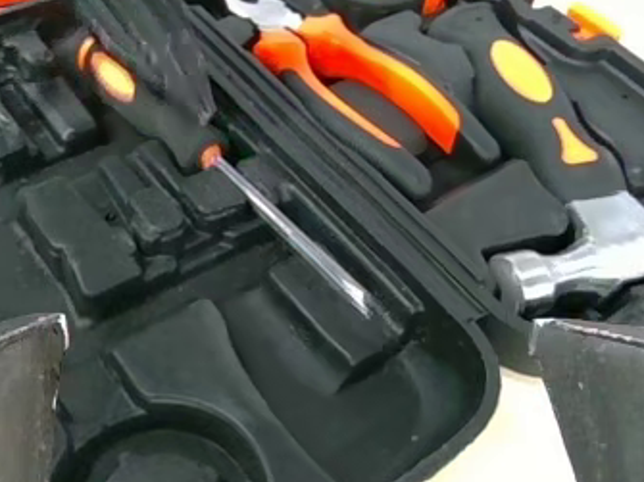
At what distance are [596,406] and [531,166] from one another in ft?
0.664

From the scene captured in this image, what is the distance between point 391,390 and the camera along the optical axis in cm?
22.3

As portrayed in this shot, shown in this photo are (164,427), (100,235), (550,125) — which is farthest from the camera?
(550,125)

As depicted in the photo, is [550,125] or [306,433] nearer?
[306,433]

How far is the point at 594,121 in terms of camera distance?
30.1 cm

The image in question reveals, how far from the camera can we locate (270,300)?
9.46 inches

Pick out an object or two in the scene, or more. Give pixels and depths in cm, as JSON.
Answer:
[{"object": "hammer", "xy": [616, 256], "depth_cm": 25.9}, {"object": "black-and-orange-handled screwdriver", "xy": [216, 160], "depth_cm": 26.7}]

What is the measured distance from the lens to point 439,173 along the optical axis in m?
0.286

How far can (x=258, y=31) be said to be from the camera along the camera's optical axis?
318 mm

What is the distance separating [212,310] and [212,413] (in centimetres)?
3.3

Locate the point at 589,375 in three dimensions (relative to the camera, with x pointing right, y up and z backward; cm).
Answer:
(3.1, -1.6, -9.1)

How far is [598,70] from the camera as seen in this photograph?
32.2 cm

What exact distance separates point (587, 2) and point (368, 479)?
0.887ft

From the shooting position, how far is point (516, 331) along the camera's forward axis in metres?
0.231

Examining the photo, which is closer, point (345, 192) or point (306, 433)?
point (306, 433)

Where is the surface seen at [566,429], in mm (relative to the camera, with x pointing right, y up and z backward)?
(30, -24, -97)

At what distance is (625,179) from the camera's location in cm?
28.6

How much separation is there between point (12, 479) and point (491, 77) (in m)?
0.266
